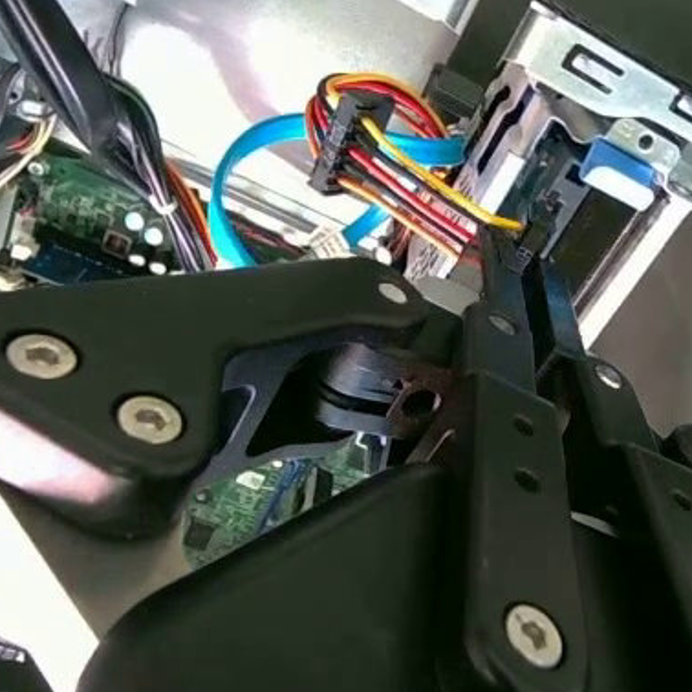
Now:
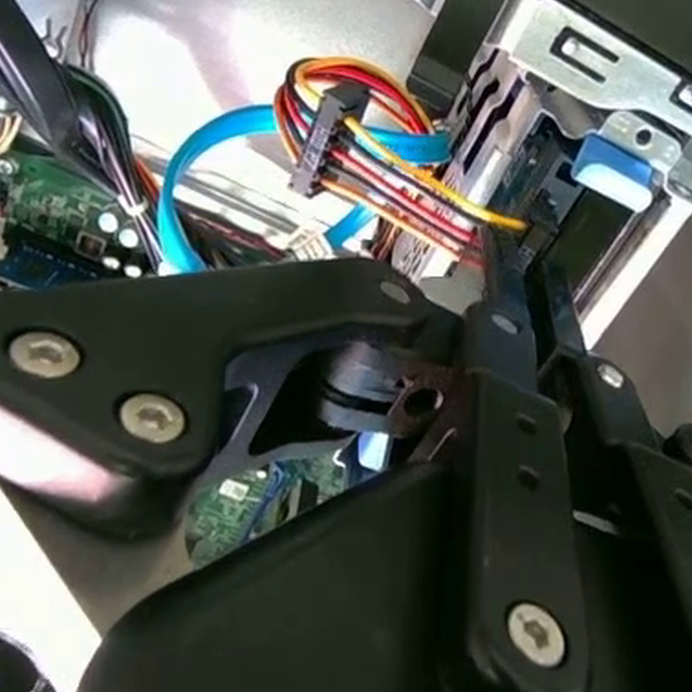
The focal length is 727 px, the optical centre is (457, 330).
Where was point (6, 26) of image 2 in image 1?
[57, 38]
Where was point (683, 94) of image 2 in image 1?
[681, 103]
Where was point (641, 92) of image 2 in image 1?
[644, 102]
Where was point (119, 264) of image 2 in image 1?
[145, 261]
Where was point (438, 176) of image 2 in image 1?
[451, 178]
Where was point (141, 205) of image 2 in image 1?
[172, 205]
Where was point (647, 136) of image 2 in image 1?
[649, 141]
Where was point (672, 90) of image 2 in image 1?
[672, 100]
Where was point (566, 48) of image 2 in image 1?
[576, 63]
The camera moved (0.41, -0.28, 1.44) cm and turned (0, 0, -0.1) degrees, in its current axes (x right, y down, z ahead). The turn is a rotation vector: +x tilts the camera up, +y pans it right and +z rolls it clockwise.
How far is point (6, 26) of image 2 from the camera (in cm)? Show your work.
Match in image 1: (57, 38)
Lens distortion: small
Without the rotation = (57, 38) rotated by (0, 0, 0.1) degrees = (58, 37)
Parallax in x = 58 - 6 = 52 px
Pixels from centre = 58 - 457 = -399 px
Depth = (focal length · move right - pixels from centre · move ahead) / parallax = (727 · 0.41 - (-399) · 1.44) / 52 = (298.07 - (-574.56)) / 52 = 872.63 / 52 = 16.8 cm
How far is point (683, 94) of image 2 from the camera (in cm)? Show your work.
Match in image 1: (681, 103)
Lens distortion: small
Without the rotation = (681, 103) rotated by (0, 0, 0.1) degrees = (681, 103)
Parallax in y = 103 - 94 = 9 px, too small to triangulate
Depth ≈ 13.1 cm
